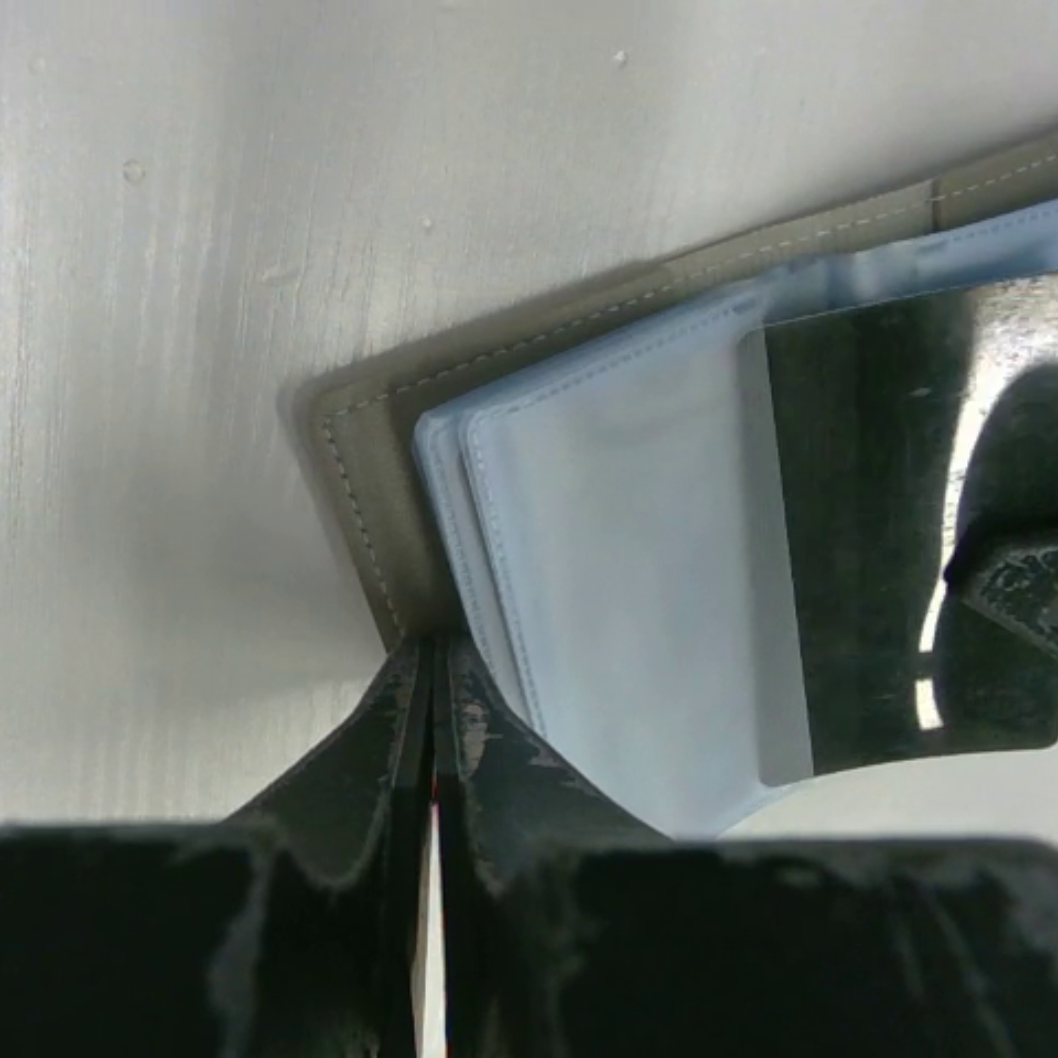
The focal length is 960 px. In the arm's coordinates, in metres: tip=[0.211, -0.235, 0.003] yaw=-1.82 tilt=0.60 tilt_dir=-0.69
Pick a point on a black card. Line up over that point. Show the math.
Black card: pixel (884, 486)
Where the gripper would land: (428, 643)
Gap right in the image: about 0.076 m
Gap up in the image: about 0.022 m
Image right, in the arm's axes = (cos(yaw), sin(yaw)) = (cos(-1.82), sin(-1.82)) = (-0.247, -0.969)
Image up, in the arm's axes = (-sin(yaw), cos(yaw)) = (0.969, -0.247)
Move = gap right * image right + gap up * image up = 0.076 * (-0.247, -0.969) + 0.022 * (0.969, -0.247) = (0.003, -0.079) m
Goal = tip + move = (0.211, -0.235) + (0.003, -0.079) = (0.214, -0.314) m
Distance to move = sqrt(0.003^2 + (-0.079)^2) = 0.079 m
Lined up already (within 0.02 m)? 0.079 >= 0.02, so no
